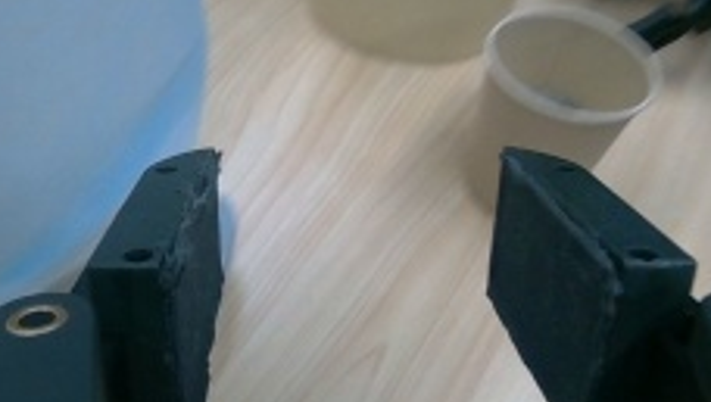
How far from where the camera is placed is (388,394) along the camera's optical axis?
0.918 feet

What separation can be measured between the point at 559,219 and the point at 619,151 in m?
0.324

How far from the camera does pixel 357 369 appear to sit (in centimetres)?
28.5

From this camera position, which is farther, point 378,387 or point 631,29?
point 631,29

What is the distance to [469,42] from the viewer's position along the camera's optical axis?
0.414 meters

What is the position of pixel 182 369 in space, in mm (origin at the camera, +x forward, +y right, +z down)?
(84, -22, 21)

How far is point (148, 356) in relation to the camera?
0.081 m

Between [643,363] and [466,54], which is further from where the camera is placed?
[466,54]

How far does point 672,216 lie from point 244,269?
224mm

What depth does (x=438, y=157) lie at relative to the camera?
0.373m

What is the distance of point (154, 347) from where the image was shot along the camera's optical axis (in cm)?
8.1

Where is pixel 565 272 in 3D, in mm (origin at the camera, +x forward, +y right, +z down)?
(91, 28, 10)

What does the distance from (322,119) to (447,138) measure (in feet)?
0.231

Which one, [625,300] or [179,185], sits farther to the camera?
[179,185]

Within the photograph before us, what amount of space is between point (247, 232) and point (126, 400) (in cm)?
24.3

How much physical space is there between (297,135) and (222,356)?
13.8cm

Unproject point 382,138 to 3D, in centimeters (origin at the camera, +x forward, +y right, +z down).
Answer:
(37.8, 1.4, -3.4)

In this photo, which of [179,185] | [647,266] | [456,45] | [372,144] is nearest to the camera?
[647,266]

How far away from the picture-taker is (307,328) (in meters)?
0.295

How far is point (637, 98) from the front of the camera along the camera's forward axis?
0.305 metres

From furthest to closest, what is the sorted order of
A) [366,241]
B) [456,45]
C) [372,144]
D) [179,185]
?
1. [456,45]
2. [372,144]
3. [366,241]
4. [179,185]

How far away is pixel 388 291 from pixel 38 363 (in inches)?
9.90

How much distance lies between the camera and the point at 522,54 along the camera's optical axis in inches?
13.15
